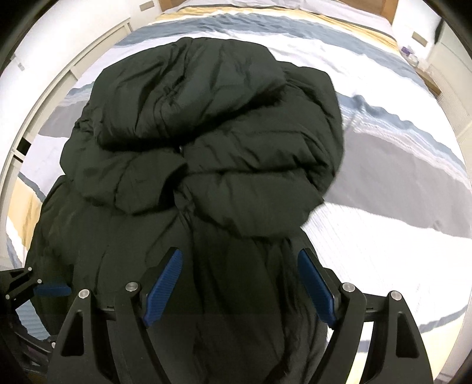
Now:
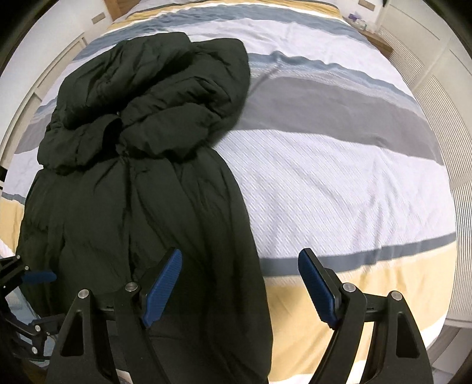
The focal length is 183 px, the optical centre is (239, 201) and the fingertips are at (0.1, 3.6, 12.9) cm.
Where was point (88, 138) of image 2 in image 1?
[135, 178]
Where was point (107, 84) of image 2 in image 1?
[171, 108]
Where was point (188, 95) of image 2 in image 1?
[291, 159]
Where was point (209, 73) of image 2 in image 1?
[316, 130]
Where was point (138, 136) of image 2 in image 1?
[216, 202]
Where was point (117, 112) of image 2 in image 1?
[180, 147]
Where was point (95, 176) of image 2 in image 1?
[147, 235]
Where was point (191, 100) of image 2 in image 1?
[293, 167]
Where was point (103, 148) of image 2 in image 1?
[159, 203]
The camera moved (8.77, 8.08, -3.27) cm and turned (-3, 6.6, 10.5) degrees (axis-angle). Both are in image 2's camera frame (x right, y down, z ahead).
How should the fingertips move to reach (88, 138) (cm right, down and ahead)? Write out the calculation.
Same point in image 1: (135, 178)
Lens distortion: too large to triangulate
Estimated depth ≈ 17.6 cm
Right of the camera ≈ -20.9 cm
Down from the camera ≈ -8.7 cm
From the fingertips = (right, down, depth) - fingertips = (-20.9, -8.7, 17.6) - (0.1, 3.6, 12.9) = (-21.0, -12.3, 4.7) cm
Between the fingers? no
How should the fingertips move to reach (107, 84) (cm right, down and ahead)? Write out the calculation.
Same point in image 1: (171, 108)
Lens distortion: too large to triangulate
Estimated depth ≈ 15.6 cm
Right of the camera ≈ -17.4 cm
Down from the camera ≈ -15.5 cm
From the fingertips = (right, down, depth) - fingertips = (-17.4, -15.5, 15.6) - (0.1, 3.6, 12.9) = (-17.5, -19.1, 2.7) cm
Between the fingers? no
